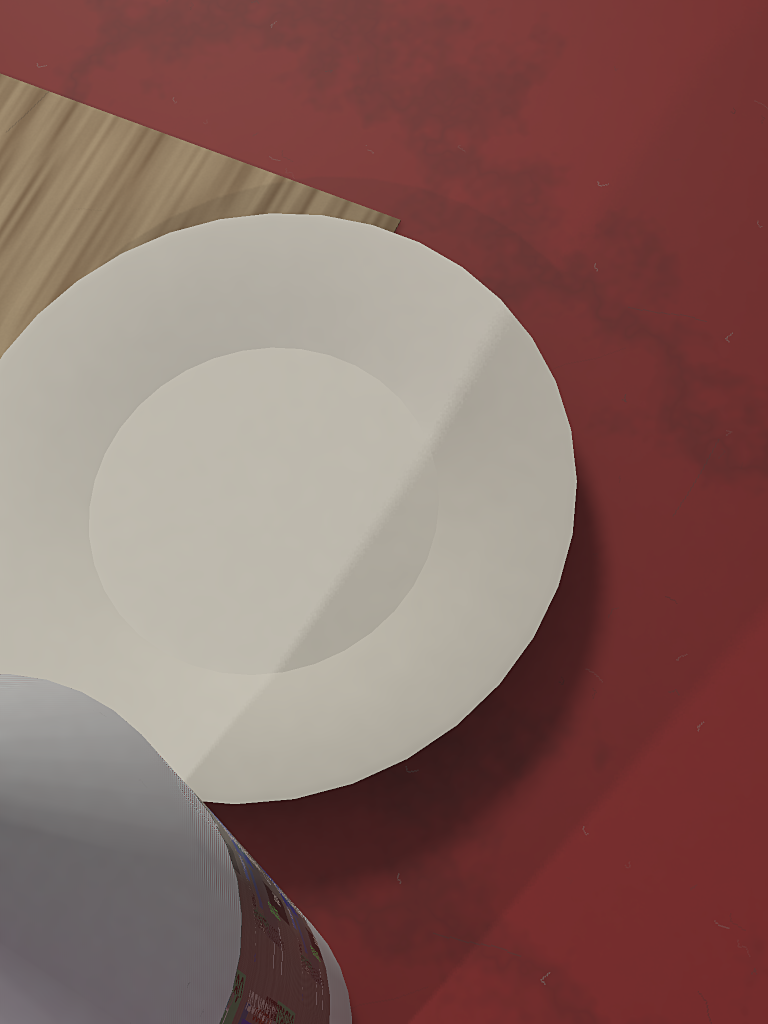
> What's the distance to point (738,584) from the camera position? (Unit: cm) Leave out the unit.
48.2
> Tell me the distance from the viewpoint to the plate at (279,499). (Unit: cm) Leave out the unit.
50.2
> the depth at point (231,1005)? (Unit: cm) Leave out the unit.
30.8
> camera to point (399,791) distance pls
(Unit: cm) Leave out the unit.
47.0
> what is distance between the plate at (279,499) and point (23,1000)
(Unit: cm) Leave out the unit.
26.5
